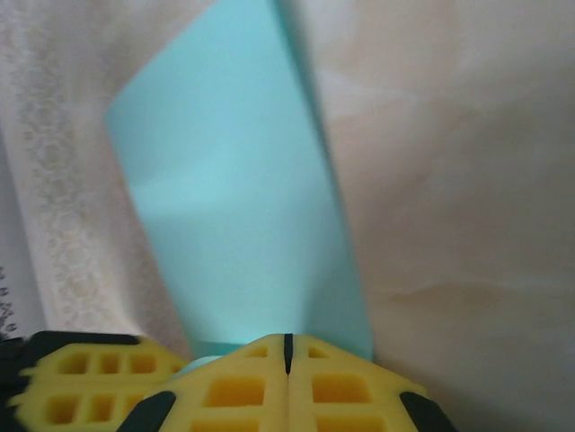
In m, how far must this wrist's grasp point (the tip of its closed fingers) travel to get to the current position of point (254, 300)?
0.022

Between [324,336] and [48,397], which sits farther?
[48,397]

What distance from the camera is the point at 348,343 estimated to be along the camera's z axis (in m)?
0.085

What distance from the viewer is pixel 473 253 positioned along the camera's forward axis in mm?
61

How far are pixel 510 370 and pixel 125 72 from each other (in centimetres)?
16.9

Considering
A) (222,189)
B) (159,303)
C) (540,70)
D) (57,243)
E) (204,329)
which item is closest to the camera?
(540,70)

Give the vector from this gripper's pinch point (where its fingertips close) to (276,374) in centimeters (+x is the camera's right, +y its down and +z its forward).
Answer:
(-0.3, -0.5, -2.4)

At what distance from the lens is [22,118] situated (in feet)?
1.222

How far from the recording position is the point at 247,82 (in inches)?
3.55

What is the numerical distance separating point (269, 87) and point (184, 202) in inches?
2.37

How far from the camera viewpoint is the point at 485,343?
6.2 centimetres

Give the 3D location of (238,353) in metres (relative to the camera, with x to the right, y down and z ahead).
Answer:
(-0.011, 0.030, 0.079)

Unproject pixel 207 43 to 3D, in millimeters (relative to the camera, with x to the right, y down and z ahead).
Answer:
(-22, -48, 97)

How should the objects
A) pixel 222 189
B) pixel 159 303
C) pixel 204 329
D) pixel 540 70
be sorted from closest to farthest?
pixel 540 70 < pixel 222 189 < pixel 204 329 < pixel 159 303

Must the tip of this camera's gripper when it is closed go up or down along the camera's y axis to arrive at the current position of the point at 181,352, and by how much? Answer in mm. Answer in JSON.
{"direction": "down", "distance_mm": 27}

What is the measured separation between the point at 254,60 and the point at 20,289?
2.115ft

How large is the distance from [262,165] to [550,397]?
0.074 meters

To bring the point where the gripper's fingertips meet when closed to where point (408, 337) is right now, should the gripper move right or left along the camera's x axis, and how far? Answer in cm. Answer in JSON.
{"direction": "right", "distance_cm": 2.5}

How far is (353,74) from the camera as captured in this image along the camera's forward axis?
7.1 centimetres

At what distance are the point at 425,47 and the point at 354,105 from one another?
17 mm

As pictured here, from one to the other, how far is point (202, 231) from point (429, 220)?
8.0 cm

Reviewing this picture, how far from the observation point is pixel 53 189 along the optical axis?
12.60 inches

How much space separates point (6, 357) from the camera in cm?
12.4

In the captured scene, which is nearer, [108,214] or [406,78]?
[406,78]

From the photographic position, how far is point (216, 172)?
109mm

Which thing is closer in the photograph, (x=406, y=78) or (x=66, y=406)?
(x=406, y=78)

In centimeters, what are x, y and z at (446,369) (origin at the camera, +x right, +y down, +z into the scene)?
(3.1, 2.9, 6.9)
